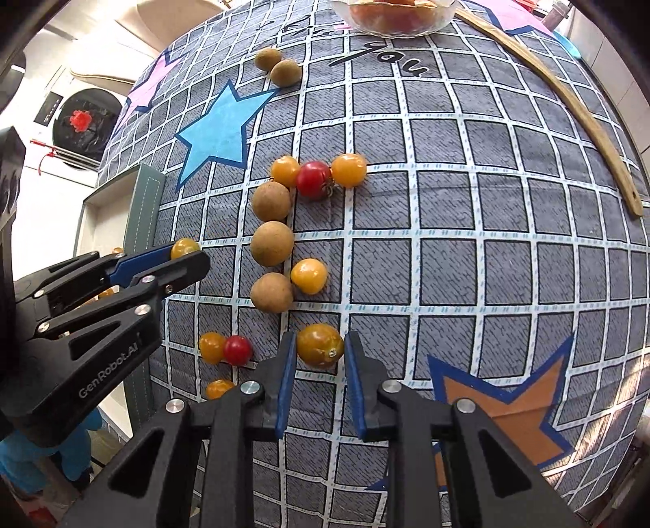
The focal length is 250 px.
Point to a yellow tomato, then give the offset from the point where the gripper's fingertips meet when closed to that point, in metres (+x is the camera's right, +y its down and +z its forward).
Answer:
(309, 275), offset (-0.006, -0.037, 0.007)

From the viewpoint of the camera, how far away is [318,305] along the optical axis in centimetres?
15.0

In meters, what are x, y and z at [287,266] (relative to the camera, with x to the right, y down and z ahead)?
(-0.020, -0.007, 0.158)

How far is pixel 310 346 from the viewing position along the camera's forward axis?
0.114 meters

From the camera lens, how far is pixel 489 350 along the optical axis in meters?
0.115

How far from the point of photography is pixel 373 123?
0.146 meters

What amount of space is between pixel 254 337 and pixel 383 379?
0.345 ft

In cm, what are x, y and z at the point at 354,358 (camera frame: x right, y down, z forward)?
(1.4, 3.2, 9.3)

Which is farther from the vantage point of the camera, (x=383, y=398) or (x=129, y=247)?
(x=129, y=247)

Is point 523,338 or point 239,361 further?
point 239,361

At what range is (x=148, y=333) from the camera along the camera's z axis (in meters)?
0.078

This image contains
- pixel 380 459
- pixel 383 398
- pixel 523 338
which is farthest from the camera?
pixel 380 459

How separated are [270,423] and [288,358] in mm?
34

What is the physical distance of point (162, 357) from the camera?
193 mm

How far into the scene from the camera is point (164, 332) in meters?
0.192

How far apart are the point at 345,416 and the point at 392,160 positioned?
16.2 centimetres

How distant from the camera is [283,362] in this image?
90mm

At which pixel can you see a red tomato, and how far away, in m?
[314, 179], 0.138 m

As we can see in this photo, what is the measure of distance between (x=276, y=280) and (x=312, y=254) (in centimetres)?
2.9

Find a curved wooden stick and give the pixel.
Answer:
(585,118)
